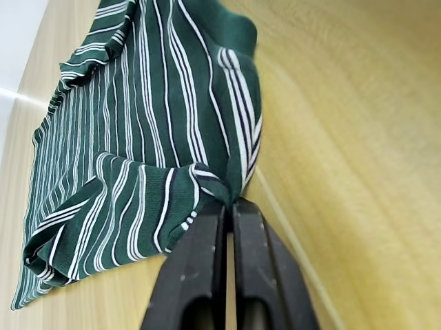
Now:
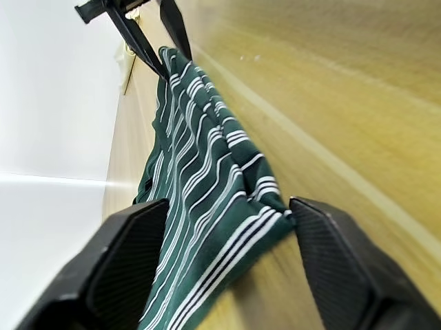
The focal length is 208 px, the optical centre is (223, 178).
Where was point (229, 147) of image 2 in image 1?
moved
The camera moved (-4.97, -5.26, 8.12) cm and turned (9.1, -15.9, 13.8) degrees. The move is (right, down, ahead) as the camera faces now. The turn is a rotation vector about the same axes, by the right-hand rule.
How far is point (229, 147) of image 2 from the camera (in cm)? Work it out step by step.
In image 1: it moved, so can't triangulate
Estimated depth ≈ 13.8 cm
